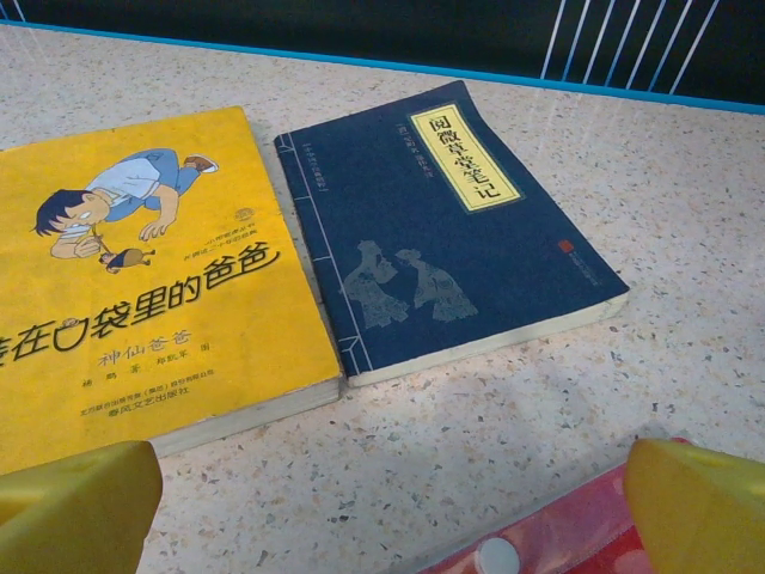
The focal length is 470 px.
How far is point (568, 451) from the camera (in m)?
0.175
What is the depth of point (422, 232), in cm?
24.0
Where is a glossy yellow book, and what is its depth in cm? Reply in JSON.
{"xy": [144, 299], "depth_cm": 19.7}
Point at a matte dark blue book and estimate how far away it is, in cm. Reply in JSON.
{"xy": [442, 227], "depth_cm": 24.3}
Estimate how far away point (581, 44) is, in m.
0.386
